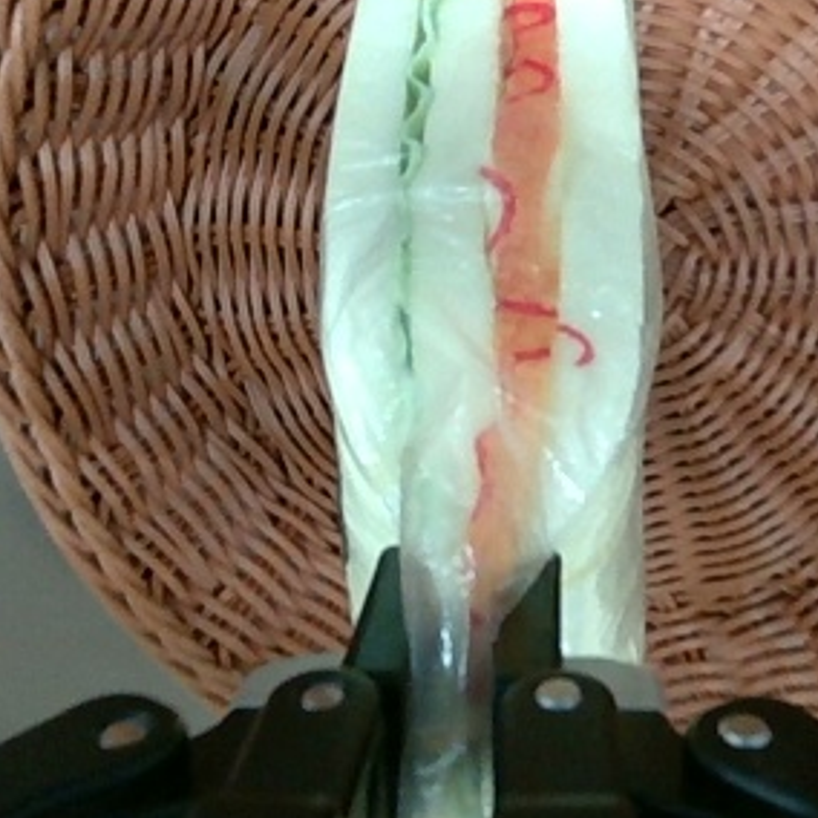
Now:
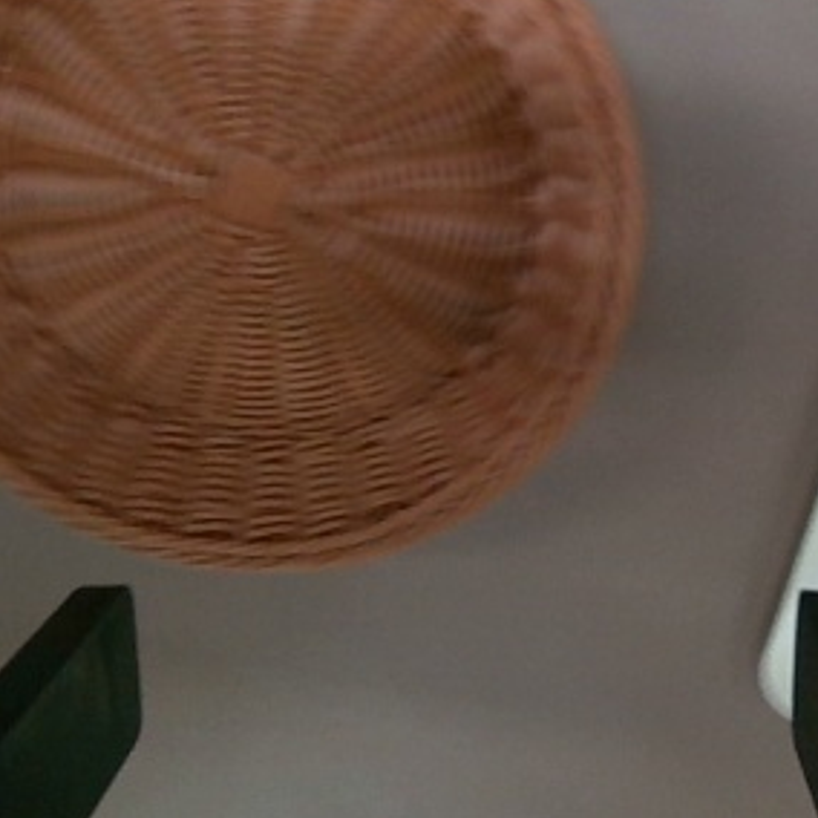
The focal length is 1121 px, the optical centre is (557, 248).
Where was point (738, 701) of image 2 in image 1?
out of view
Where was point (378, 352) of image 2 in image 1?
[732, 517]
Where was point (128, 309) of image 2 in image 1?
hidden
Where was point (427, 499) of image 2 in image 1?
hidden
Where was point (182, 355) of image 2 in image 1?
hidden
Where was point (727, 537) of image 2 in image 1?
out of view
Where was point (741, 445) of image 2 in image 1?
out of view
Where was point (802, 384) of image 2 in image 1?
out of view
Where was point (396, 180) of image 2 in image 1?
out of view
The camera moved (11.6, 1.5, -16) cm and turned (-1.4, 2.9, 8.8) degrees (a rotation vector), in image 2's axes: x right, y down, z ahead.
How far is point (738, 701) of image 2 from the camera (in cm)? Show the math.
In image 1: out of view, so can't triangulate
Depth by eye ≈ 54.3 cm
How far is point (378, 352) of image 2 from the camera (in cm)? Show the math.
In image 1: (732, 517)
Lens distortion: small
Corrected for the turn = (732, 517) rotated by (1.4, -2.9, -8.8) degrees = (710, 461)
Disparity in x = 710 − 378 = 332 px
Pixels from centre = 710 − 557 = 153 px
Depth = (focal length × move right − pixels from centre × move ahead) / disparity = (1121 × 11.6 − 153 × (-16)) / 332 = (13003.6 − (-2448)) / 332 = 15451.6 / 332 = 46.5 cm
